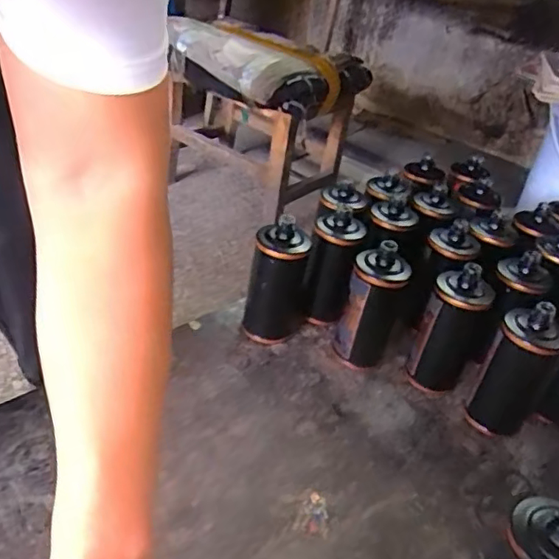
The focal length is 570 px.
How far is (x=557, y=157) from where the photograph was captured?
4.188 ft

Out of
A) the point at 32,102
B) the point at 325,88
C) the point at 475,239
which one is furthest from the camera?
the point at 325,88

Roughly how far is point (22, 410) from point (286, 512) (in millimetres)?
343

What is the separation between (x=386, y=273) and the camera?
77.3cm

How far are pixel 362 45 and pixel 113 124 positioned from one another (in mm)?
2063

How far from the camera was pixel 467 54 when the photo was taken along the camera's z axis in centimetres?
190.0

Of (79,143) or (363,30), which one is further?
(363,30)

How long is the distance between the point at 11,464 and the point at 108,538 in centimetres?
42.2

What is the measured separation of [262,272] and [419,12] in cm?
155.2

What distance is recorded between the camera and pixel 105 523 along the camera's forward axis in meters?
0.285

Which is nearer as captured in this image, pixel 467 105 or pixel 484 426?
pixel 484 426

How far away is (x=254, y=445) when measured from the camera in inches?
27.74

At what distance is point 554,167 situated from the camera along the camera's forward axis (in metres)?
1.279

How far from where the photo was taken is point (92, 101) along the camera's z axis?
26.2 cm

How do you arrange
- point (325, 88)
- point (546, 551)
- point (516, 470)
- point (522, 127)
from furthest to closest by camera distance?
point (522, 127), point (325, 88), point (516, 470), point (546, 551)

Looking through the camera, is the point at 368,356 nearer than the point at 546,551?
No

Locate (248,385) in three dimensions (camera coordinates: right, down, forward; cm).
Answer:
(-4.2, 14.6, 78.8)

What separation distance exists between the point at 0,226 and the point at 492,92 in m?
1.771

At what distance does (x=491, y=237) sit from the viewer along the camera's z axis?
907mm

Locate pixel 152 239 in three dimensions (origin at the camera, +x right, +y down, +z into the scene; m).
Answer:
(-0.067, -0.021, 0.302)

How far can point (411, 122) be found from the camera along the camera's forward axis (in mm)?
2051

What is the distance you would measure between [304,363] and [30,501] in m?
0.395

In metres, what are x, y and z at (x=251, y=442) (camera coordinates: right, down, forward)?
(-0.035, 0.202, 0.708)
